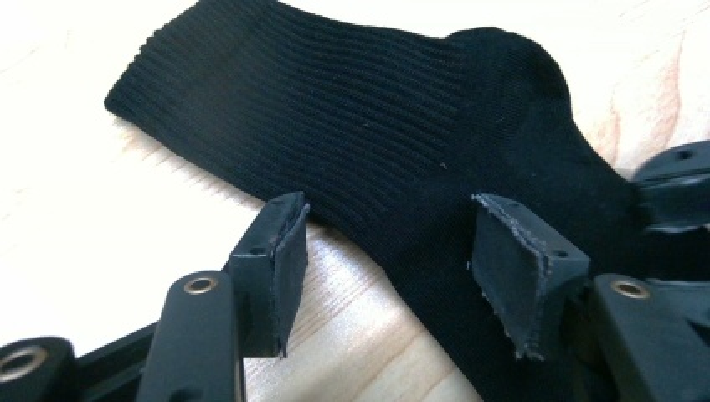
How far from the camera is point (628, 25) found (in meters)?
0.16

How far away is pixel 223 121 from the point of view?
10.8 cm

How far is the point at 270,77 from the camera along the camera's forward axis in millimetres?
117

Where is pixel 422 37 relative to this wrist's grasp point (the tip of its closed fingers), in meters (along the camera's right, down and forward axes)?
(0.012, -0.059, 0.001)

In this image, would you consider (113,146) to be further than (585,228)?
Yes

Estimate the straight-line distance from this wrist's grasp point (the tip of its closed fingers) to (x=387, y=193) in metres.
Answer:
0.02

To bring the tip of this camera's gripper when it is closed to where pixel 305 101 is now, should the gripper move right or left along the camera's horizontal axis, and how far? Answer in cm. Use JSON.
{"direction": "left", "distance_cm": 2.5}

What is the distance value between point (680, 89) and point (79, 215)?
0.22 metres

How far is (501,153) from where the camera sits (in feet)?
0.34

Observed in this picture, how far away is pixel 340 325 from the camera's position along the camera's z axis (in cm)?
10.1

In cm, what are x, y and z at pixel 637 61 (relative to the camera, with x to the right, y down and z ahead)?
(11.6, -5.8, 14.9)

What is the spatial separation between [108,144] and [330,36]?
3.36 inches

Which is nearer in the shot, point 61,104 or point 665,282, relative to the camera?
point 665,282

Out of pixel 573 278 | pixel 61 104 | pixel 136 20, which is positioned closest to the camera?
pixel 573 278

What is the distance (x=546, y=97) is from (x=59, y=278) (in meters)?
0.15

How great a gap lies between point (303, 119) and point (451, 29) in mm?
88

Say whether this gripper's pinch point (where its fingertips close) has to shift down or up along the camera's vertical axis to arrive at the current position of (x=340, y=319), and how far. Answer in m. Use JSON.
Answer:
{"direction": "down", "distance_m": 0.025}

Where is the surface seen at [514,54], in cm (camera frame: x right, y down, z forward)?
(4.8, -4.4, 10.8)

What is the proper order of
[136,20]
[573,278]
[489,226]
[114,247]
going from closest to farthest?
[573,278]
[489,226]
[114,247]
[136,20]

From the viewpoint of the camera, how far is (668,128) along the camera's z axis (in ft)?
0.44

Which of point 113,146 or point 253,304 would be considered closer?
point 253,304

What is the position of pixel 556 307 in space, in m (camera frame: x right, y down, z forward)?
(0.037, 0.020, 0.067)

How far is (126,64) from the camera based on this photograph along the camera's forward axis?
142 mm

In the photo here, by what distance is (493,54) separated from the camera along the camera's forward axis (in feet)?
0.36

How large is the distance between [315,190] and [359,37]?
5.4 cm

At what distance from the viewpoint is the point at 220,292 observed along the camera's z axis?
0.06 meters

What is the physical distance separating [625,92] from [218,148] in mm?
152
